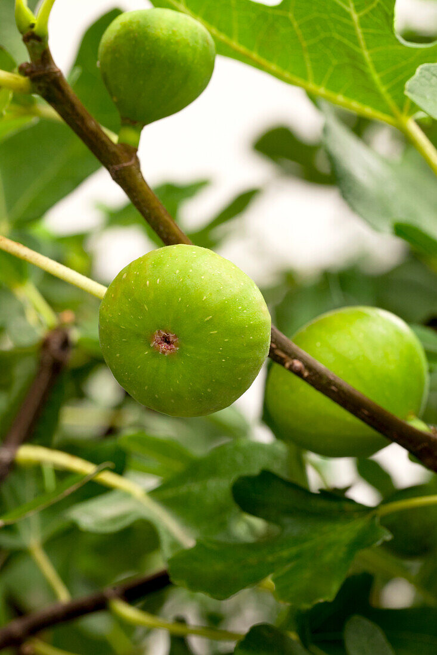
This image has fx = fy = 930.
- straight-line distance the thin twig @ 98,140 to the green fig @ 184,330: 74 millimetres
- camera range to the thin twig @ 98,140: 273 millimetres
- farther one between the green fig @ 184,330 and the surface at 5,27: the surface at 5,27
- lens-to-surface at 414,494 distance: 327 millimetres
